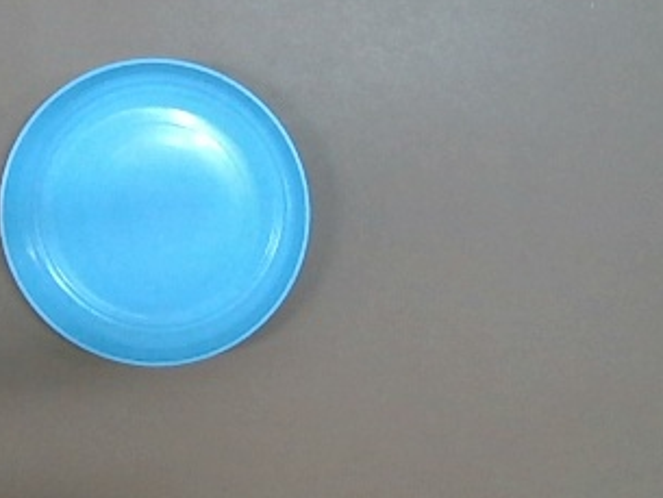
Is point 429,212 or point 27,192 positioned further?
point 429,212

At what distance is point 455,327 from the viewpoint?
58.6cm

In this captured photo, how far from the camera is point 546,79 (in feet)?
1.849

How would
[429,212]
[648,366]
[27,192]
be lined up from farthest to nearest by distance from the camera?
[648,366]
[429,212]
[27,192]

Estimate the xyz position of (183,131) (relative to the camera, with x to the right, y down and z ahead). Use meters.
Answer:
(-0.096, -0.076, 0.536)

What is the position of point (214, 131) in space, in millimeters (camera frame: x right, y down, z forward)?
(-76, -76, 538)

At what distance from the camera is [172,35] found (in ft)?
1.740

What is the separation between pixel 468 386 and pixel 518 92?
0.662ft

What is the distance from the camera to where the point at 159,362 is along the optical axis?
0.547 m

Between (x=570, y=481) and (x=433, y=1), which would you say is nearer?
(x=433, y=1)

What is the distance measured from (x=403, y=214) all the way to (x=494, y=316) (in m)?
0.096

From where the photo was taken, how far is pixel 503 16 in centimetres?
55.3

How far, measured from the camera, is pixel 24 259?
0.526 m

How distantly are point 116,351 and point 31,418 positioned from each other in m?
0.082

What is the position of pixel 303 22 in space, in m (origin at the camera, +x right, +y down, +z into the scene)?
(-0.019, -0.146, 0.539)

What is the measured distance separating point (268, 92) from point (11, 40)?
168 mm

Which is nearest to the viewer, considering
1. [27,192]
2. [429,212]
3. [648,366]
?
[27,192]

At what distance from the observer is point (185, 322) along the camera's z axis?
0.553 meters

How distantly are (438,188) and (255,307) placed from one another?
145 mm

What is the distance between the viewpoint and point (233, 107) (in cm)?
53.4

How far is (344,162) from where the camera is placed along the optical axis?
0.557 m

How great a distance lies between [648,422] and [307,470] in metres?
0.242
